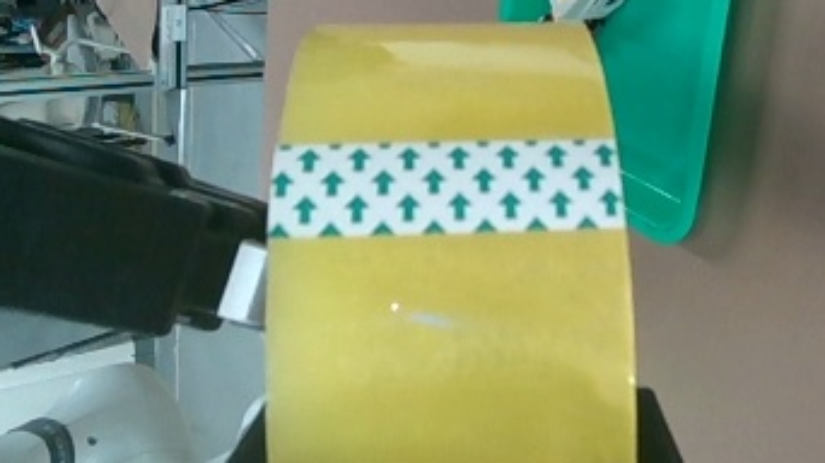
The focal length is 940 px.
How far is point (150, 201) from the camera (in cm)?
19.3
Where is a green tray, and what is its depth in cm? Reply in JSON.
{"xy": [664, 42], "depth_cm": 71.7}
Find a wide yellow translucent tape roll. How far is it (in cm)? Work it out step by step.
Location: (449, 338)
Edges: (269, 343), (630, 336)
Span in the image = √((630 − 269)² + (343 − 336)²) = 361 px
Physical span ≈ 4.8 cm
Distance from the camera = focal length × physical span ÷ span in the image = 940 × 4.8 ÷ 361 = 12.5 cm
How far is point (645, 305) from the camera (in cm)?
76.3
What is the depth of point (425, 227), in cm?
12.5
